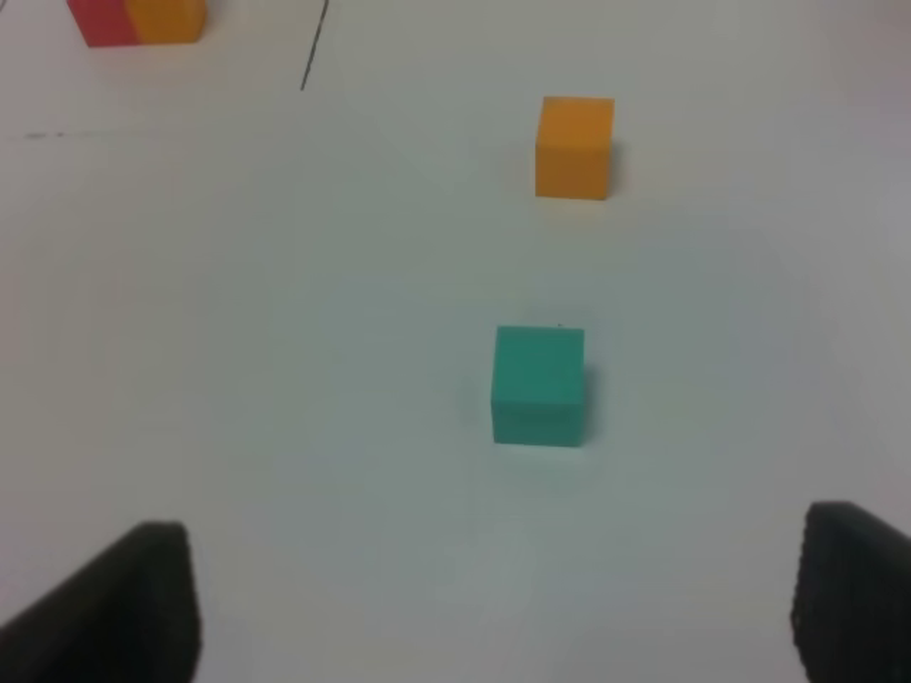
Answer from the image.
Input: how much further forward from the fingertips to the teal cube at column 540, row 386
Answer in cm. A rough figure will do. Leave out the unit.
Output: 25
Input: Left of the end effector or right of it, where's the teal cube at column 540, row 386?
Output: right
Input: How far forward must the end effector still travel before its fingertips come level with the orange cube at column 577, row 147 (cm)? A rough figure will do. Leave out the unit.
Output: 38
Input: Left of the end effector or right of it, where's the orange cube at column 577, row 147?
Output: right
